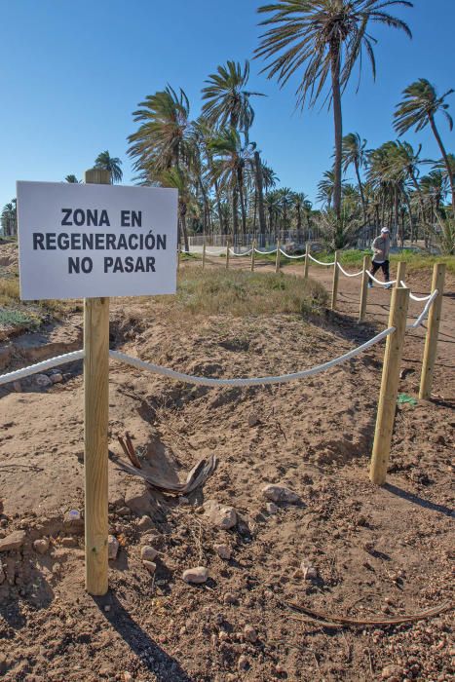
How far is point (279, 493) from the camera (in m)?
3.51
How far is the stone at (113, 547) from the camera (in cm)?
259.4
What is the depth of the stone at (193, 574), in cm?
258.2
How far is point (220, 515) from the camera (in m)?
3.16
